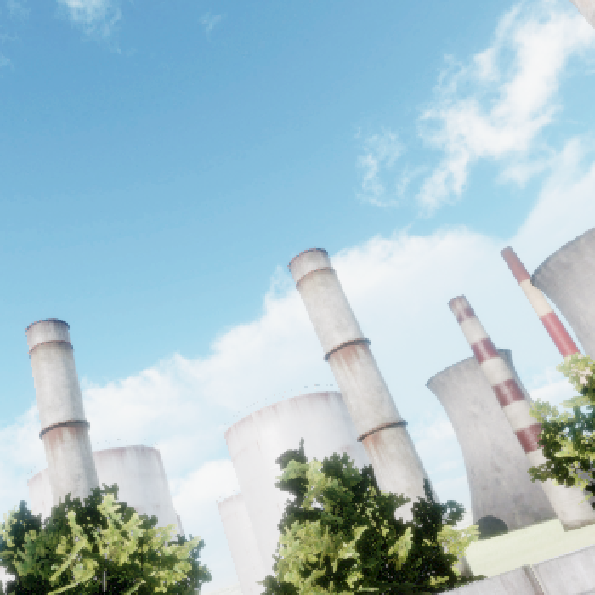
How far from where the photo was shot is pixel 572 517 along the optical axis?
3205 inches

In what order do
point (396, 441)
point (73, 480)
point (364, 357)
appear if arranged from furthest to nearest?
point (364, 357)
point (396, 441)
point (73, 480)

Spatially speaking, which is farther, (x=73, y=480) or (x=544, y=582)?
(x=73, y=480)

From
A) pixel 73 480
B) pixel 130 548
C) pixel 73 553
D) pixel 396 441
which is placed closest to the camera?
pixel 73 553

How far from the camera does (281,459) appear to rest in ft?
60.6

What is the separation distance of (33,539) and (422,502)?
12581 mm

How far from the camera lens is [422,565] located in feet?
51.2

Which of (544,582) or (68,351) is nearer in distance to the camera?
(544,582)

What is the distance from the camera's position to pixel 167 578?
53.5ft

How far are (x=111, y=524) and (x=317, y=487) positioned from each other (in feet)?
21.9

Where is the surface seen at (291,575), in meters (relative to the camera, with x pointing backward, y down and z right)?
(-14.88, 7.90, -0.25)

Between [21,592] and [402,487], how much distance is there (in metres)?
50.5

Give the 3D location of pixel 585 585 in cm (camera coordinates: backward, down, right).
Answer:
(-1442, 732, 704)

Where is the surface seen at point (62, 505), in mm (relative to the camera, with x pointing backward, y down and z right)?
(-15519, 6543, -7381)

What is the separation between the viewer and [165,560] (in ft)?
54.5

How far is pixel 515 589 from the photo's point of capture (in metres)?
14.3

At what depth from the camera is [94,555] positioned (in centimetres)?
1461

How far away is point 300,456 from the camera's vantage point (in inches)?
692

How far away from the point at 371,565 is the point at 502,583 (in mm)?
3191

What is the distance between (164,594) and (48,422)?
49097mm

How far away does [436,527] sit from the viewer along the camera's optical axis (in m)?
16.4

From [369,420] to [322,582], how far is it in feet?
164

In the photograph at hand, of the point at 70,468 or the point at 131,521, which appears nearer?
the point at 131,521
